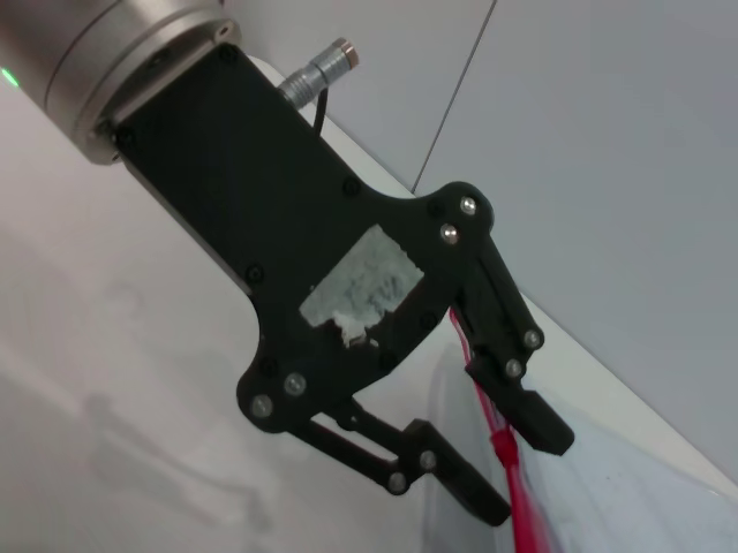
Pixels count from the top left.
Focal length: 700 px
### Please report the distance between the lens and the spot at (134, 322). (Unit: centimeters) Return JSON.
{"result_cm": 37.6}

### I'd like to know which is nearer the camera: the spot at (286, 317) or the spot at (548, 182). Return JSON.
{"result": "spot at (286, 317)"}

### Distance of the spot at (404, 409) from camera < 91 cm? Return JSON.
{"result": true}

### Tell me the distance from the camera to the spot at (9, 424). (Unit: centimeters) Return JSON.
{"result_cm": 29.8}

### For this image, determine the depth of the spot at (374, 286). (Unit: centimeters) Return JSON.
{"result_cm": 17.8}

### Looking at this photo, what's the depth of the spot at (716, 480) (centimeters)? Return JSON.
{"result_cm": 43.8}

